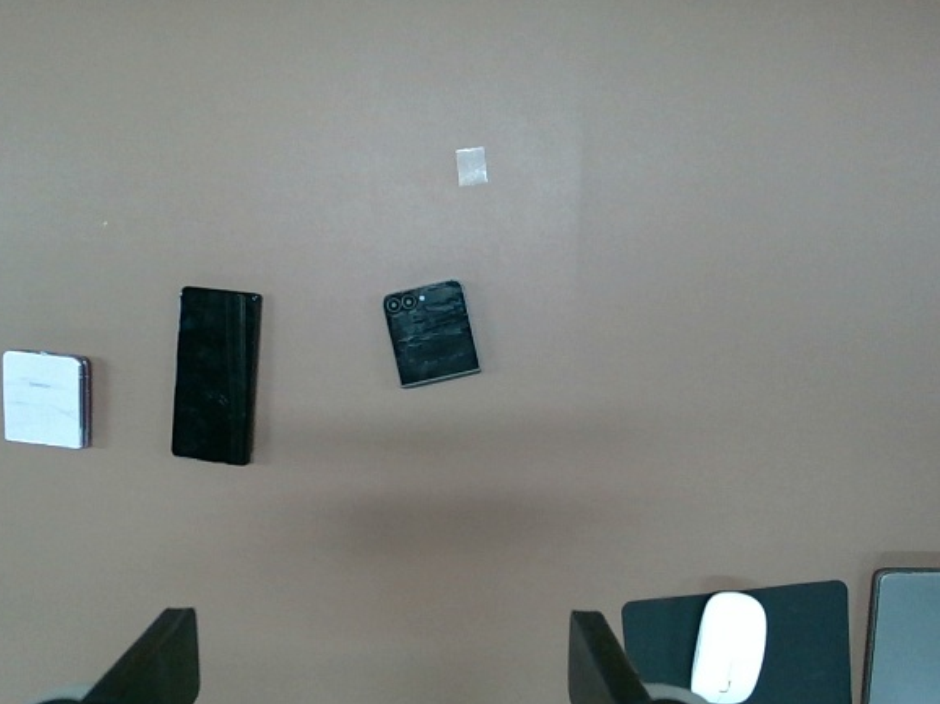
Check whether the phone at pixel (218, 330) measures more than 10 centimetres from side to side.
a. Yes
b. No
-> b. No
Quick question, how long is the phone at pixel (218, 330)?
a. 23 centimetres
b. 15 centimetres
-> b. 15 centimetres
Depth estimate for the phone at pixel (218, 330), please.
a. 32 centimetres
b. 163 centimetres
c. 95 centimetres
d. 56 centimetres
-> d. 56 centimetres
